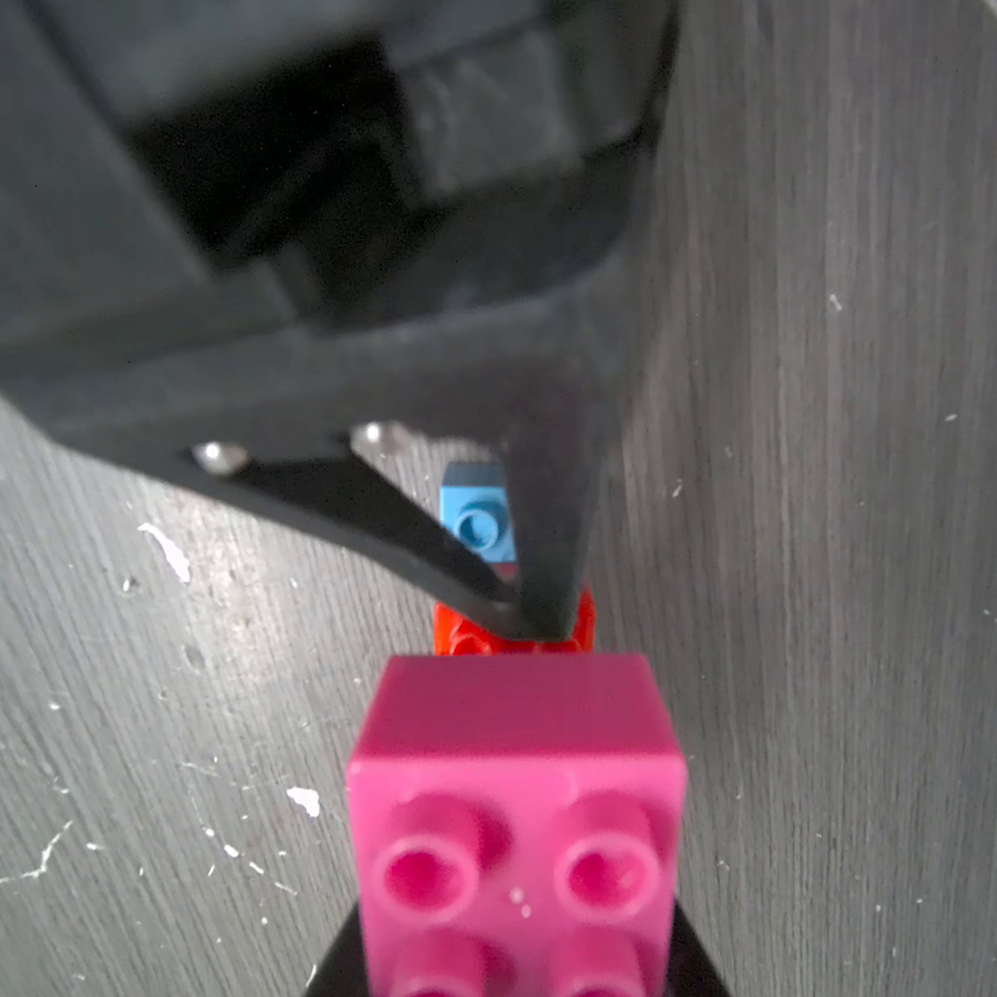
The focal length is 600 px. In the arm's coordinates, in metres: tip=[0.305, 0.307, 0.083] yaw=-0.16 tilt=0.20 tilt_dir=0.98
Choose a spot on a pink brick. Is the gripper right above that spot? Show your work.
Pink brick: pixel (519, 773)
Where the gripper would land: (523, 663)
Offset right in the picture ≈ -0.004 m
Offset up in the picture ≈ 0.039 m, after correcting for the viewing angle (in raw pixels, the point is below the landing spot)
Picture right, in the arm's axes = (cos(yaw), sin(yaw)) = (cos(-0.16), sin(-0.16)) = (0.987, -0.159)
Picture up, in the arm's axes = (-sin(yaw), cos(yaw)) = (0.159, 0.987)
Move = offset right × picture right + offset up × picture up = -0.004 × (0.987, -0.159) + 0.039 × (0.159, 0.987) = (0.002, 0.039) m
Goal = tip + move = (0.305, 0.307) + (0.002, 0.039) = (0.307, 0.346) m
Length of the move = √(0.002² + 0.039²) = 0.039 m
Lined up (within 0.02 m)? 0.039 ≥ 0.02, so no
